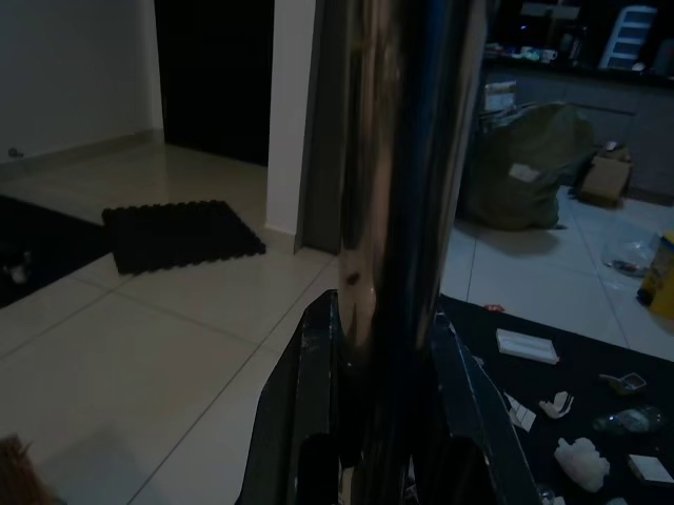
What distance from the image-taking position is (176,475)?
0.781m

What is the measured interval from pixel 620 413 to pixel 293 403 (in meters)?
1.184

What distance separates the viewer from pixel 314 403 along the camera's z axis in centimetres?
6.5

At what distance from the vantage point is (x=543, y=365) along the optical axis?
3.645 ft

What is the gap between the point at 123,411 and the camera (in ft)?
2.829

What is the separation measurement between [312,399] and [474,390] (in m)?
0.026

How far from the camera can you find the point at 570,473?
2.635 feet

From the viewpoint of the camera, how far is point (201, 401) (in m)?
0.902

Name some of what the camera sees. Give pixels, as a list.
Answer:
- handle (405,158)

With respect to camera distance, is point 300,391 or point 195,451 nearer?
point 300,391

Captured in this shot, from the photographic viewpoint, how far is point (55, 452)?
0.790 metres

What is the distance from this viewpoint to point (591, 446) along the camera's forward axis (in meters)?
0.831

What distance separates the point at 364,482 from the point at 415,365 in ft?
0.100

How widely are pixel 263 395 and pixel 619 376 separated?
4.370ft

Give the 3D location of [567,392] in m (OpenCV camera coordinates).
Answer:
(0.567, 0.338, 1.036)

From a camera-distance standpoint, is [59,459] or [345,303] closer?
[345,303]

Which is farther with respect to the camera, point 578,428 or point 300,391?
point 578,428

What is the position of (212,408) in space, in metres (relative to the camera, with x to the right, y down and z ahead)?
(-0.275, 0.325, 0.892)
